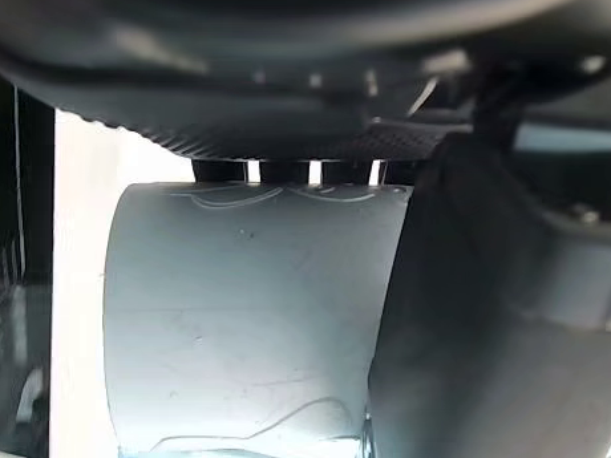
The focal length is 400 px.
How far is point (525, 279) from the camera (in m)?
0.040
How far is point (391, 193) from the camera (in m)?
0.087
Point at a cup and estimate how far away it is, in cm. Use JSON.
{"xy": [247, 317], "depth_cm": 7.8}
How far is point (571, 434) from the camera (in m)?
0.048
